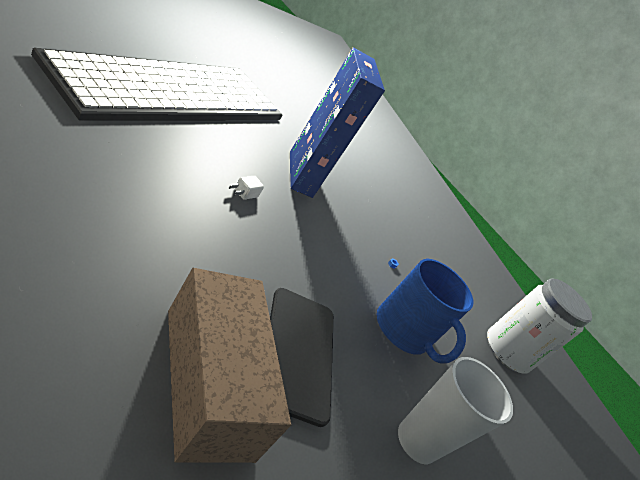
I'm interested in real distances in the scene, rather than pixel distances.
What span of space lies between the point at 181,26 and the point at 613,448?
97.3 centimetres

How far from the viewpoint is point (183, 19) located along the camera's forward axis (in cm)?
101.3

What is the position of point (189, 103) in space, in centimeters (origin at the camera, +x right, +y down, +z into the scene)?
(-18.7, -19.6, 77.4)

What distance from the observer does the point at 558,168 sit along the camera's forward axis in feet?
9.44

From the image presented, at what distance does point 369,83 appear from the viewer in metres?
0.69

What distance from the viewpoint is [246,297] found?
0.49 metres

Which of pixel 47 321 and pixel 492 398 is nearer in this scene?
pixel 47 321

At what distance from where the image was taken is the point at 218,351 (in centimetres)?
42.9

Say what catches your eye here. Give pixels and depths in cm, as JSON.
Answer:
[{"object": "cup", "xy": [453, 414], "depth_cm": 49.3}, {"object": "phone", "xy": [304, 354], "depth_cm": 55.5}]

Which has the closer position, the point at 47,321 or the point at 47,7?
the point at 47,321

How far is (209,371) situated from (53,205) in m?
0.26

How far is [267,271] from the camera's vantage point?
0.63 meters

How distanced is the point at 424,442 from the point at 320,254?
10.82 inches

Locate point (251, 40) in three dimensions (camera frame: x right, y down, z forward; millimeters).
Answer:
(-141, -412, 1115)

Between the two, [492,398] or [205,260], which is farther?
[205,260]

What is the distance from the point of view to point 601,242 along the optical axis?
9.060 feet

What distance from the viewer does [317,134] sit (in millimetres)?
760

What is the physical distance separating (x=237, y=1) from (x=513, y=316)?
941mm
